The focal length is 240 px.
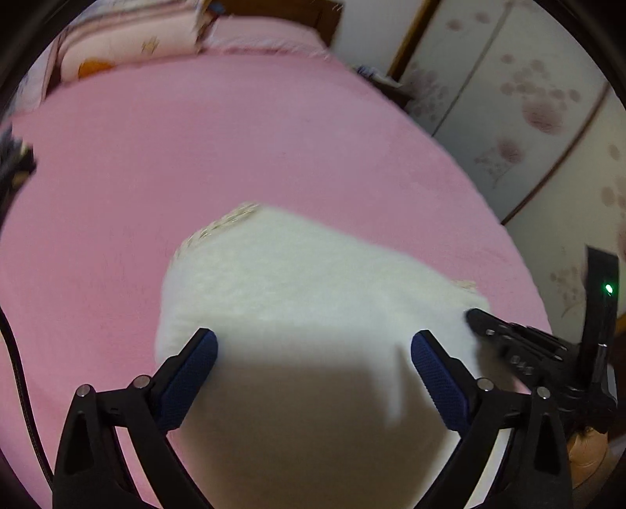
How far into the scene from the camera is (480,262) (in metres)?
0.306

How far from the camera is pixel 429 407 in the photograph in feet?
0.505

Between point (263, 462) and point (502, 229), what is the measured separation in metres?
0.588

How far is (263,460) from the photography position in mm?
117

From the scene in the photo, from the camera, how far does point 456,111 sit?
3.267 ft

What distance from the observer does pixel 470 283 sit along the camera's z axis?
0.268m

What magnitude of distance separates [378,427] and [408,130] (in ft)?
2.135

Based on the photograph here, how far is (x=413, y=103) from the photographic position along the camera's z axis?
51.17 inches

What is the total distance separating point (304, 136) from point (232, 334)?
32.5 centimetres

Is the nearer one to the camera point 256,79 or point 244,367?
point 244,367

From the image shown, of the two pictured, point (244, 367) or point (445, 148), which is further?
point (445, 148)

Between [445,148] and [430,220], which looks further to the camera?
[445,148]

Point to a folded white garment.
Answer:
(313, 282)

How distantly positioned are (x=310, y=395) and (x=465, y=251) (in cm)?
30.1

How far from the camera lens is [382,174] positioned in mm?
349

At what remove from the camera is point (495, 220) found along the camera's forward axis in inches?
16.67

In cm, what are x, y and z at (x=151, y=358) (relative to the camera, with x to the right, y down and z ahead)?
(-11.3, 6.6, 13.4)

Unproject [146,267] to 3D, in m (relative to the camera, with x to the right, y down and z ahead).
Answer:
(-0.142, 0.002, 0.173)
